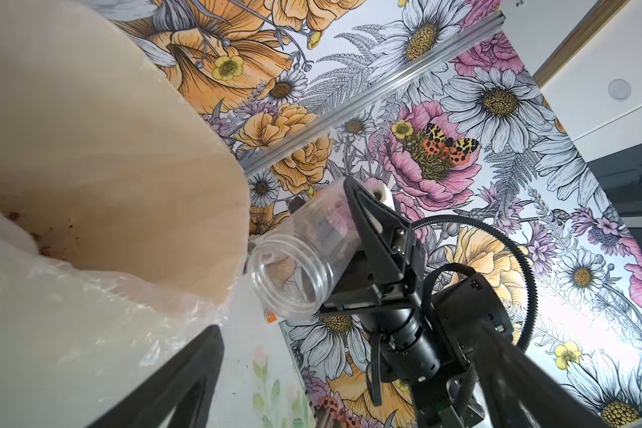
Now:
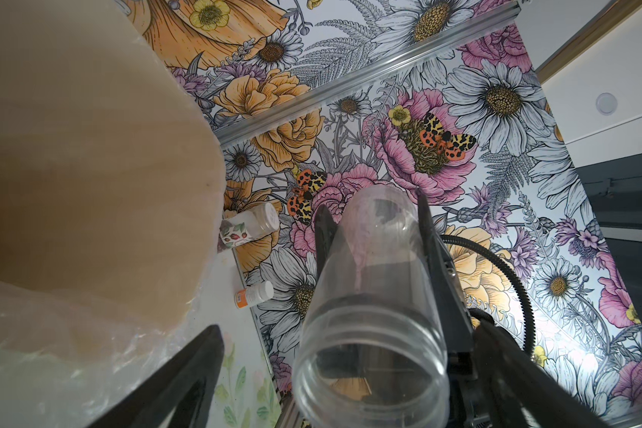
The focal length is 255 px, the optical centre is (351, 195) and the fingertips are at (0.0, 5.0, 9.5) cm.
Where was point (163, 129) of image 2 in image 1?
[199, 163]
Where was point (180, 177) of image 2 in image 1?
[214, 200]
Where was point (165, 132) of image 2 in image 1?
[201, 165]
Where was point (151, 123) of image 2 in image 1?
[190, 159]
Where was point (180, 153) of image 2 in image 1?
[212, 182]
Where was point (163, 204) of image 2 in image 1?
[203, 222]
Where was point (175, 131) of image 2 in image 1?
[209, 164]
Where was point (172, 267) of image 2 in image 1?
[215, 265]
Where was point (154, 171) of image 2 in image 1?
[194, 197]
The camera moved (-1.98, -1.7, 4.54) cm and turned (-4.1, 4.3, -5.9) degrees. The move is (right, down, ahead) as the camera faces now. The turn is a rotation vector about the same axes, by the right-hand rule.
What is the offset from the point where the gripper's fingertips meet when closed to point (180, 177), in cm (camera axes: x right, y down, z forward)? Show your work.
Match in image 1: (214, 200)
Lens distortion: small, but non-square pixels can throw off triangulation
Depth by eye ≈ 23.5 cm
Right of the camera ≈ -15.8 cm
Down from the camera ≈ -1.5 cm
From the fingertips = (right, down, depth) − fingertips = (-15.8, -1.5, 23.5) − (0.0, 5.0, 9.5) = (-15.8, -6.5, 14.0) cm
Would closing now pinch that exact spot? no
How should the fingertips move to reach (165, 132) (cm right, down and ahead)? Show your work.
Match in image 1: (201, 165)
Lens distortion: small
Corrected for the turn = (201, 165) rotated by (4.1, -4.3, 5.9) degrees = (177, 127)
Parallax in x = 177 − 165 = 12 px
Pixels from centre = 177 − 351 = -174 px
Depth = (focal length × move right − pixels from centre × move ahead) ÷ parallax = (255 × (-1.98) − (-174) × 4.54) ÷ 12 = (-504.9 − (-789.96)) ÷ 12 = 285.06 ÷ 12 = 23.8 cm
Right of the camera ≈ -17.4 cm
Down from the camera ≈ -5.5 cm
From the fingertips = (right, down, depth) − fingertips = (-17.4, -5.5, 23.8) − (0.0, 5.0, 9.5) = (-17.4, -10.5, 14.3) cm
Would closing now pinch that exact spot? no
